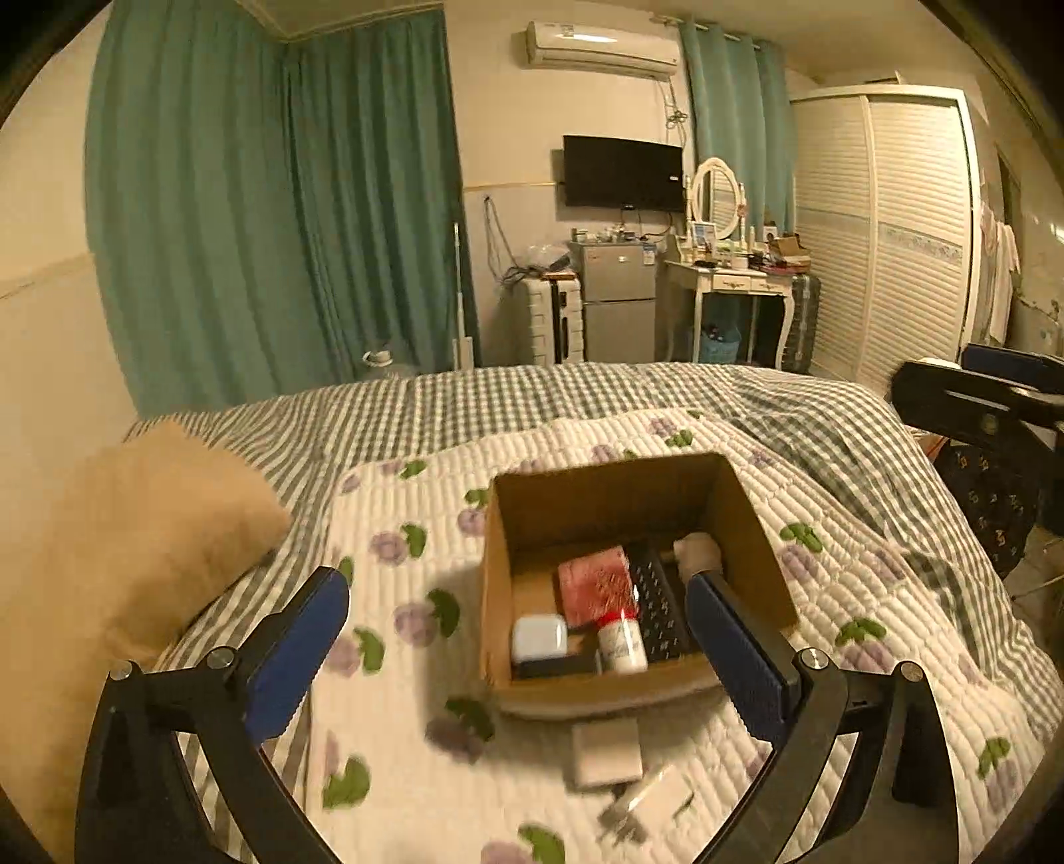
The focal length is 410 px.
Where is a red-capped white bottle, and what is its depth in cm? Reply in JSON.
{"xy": [622, 642], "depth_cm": 30.6}
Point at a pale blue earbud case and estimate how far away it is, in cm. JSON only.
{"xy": [539, 637], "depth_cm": 33.0}
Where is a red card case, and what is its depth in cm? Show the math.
Pixel: (594, 583)
Opposite edges: (560, 601), (631, 580)
Apparent size = √((631 - 560)² + (601 - 580)²) = 74 px
Actual size ≈ 6.9 cm
Depth = focal length · actual size / apparent size = 410 · 6.9 / 74 = 38.2 cm
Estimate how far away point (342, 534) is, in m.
0.412
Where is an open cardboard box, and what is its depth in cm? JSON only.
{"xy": [759, 532], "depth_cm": 28.5}
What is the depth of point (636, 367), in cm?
72.2
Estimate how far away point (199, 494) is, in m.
0.247
